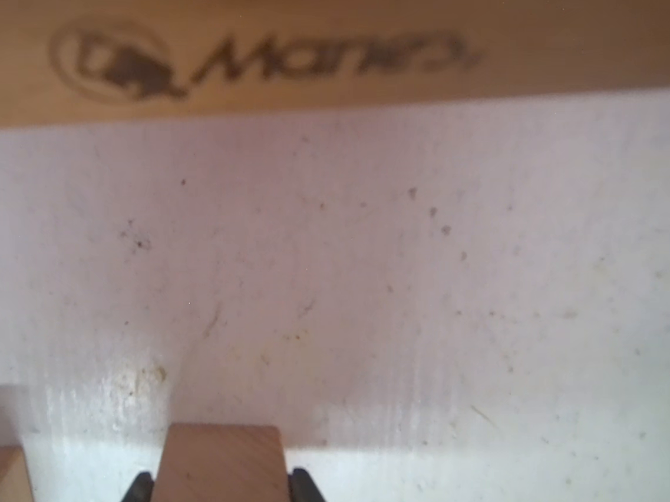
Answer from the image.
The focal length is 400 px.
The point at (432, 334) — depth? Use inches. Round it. Approximately 4 in
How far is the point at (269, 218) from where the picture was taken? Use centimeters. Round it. Approximately 9 cm
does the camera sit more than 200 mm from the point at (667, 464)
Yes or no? No
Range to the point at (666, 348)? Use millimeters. Approximately 122 mm
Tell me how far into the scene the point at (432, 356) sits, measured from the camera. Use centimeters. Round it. Approximately 11 cm
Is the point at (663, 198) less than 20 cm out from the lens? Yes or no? Yes
